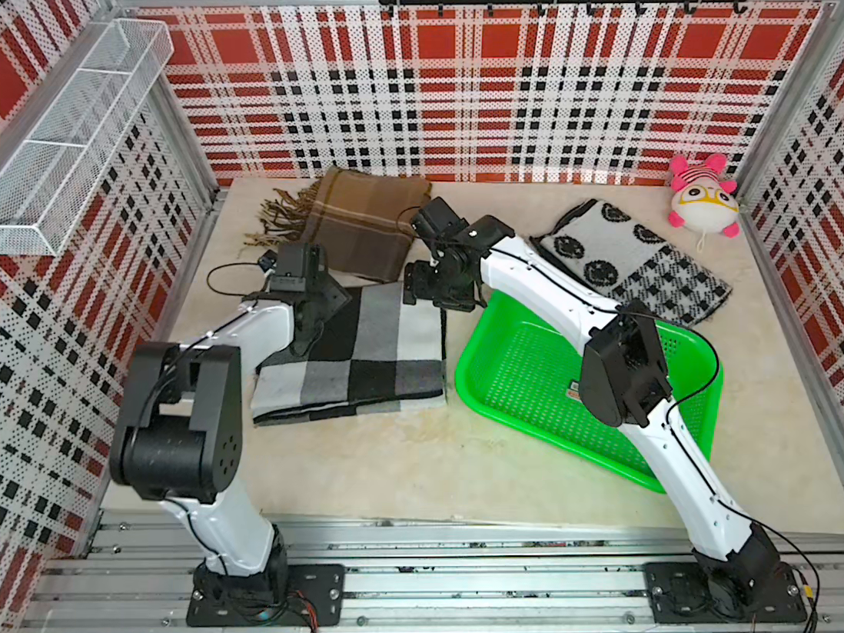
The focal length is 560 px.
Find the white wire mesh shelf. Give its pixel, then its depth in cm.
(32, 207), 69.5 cm
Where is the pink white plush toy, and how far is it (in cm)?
(705, 201), 111.0 cm
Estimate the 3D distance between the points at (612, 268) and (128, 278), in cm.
86.7
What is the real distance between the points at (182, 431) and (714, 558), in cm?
59.9
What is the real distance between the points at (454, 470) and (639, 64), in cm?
79.4
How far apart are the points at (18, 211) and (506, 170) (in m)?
0.890
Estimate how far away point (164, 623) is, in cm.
72.8
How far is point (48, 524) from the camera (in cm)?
78.5
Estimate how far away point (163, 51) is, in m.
0.917
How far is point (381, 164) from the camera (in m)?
1.256
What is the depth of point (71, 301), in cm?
83.5
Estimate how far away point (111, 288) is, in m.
0.937
